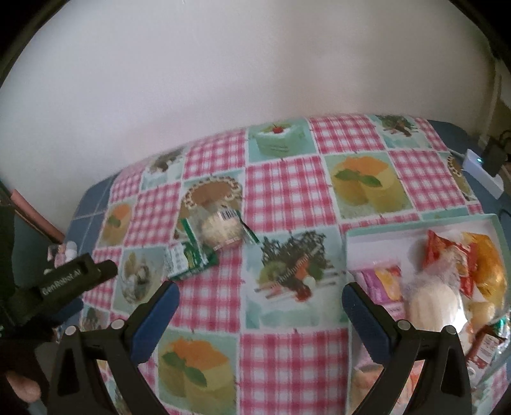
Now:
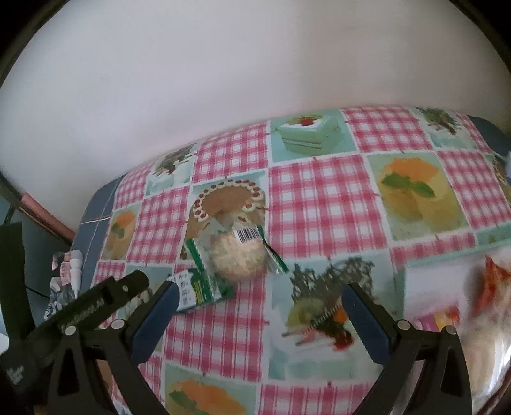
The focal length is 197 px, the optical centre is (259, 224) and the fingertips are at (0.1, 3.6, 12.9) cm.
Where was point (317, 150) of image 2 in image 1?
[284, 153]
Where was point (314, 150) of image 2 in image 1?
[282, 153]
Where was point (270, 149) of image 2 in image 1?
[247, 152]
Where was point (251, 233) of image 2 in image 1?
[231, 214]
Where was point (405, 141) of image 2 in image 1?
[359, 144]
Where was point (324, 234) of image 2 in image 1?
[286, 215]
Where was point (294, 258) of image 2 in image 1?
[263, 233]
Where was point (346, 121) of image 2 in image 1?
[310, 129]
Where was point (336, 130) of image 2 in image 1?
[301, 137]
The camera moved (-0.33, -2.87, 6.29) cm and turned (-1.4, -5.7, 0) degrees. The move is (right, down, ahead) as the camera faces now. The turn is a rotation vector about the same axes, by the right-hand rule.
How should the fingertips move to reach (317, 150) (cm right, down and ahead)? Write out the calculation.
In image 1: (284, 153)
Lens distortion: too large to triangulate
Depth ≈ 23.6 cm
Right of the camera ≈ 7.6 cm
Down from the camera ≈ -9.7 cm
From the fingertips = (right, down, depth) - fingertips = (7.6, -9.7, 23.6) - (0.1, 3.6, 12.9) = (7.5, -13.3, 10.7) cm
Is that point where the fingertips would close? no
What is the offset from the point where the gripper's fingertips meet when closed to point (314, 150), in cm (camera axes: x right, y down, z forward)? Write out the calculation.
In image 1: (282, 153)
Lens distortion: too large to triangulate
Depth ≈ 23.7 cm
Right of the camera ≈ 7.3 cm
Down from the camera ≈ -9.7 cm
From the fingertips = (right, down, depth) - fingertips = (7.3, -9.7, 23.7) - (0.1, 3.6, 12.9) = (7.2, -13.3, 10.8) cm
Is that point where the fingertips would close? no
